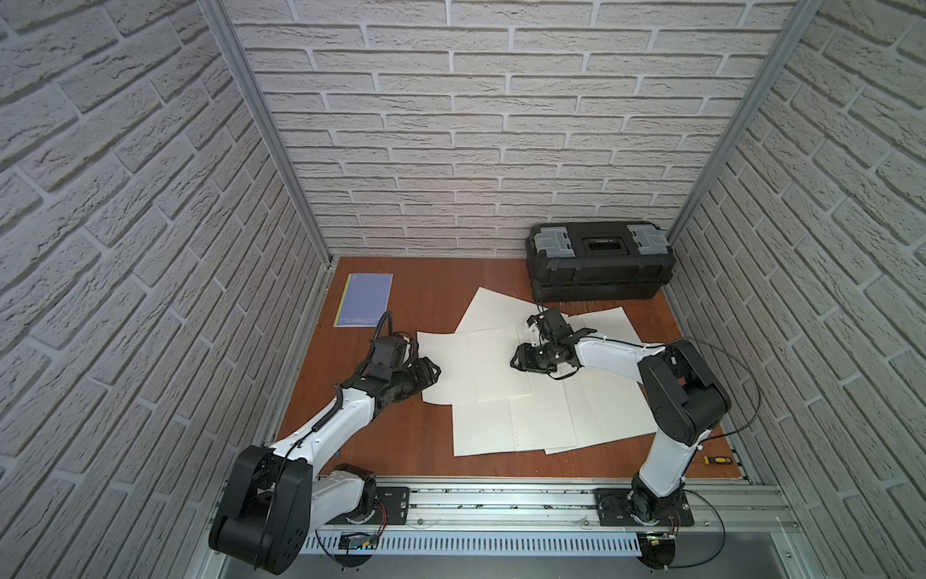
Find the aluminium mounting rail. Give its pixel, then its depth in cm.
(722, 507), 77.1 cm
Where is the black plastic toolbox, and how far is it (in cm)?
(568, 261), 99.4 cm
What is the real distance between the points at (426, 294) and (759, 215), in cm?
90.9
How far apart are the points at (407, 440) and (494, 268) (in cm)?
60.5
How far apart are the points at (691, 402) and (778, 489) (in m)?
0.546
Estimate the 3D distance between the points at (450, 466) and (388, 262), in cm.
71.4
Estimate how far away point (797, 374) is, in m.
0.733
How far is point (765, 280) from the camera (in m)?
0.811
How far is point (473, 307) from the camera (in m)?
1.103
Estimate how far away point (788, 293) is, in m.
0.751
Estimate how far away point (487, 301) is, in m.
1.124
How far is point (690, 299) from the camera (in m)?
1.104
